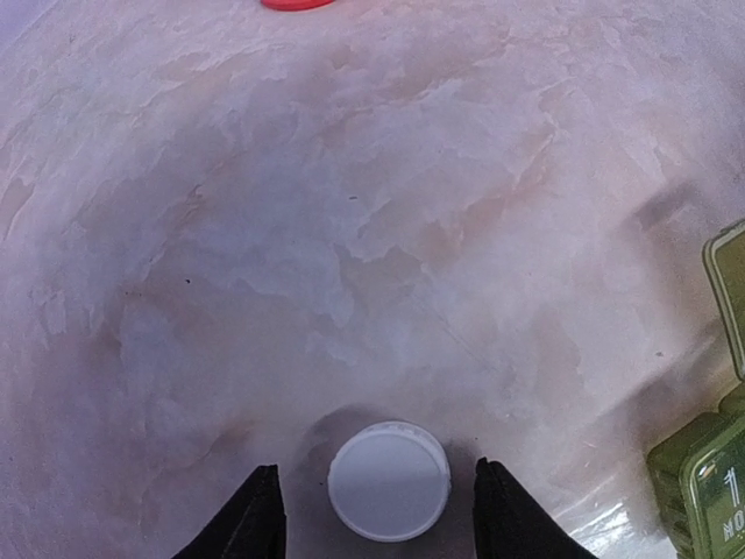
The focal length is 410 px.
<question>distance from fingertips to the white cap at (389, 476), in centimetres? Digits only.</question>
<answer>0.7</answer>
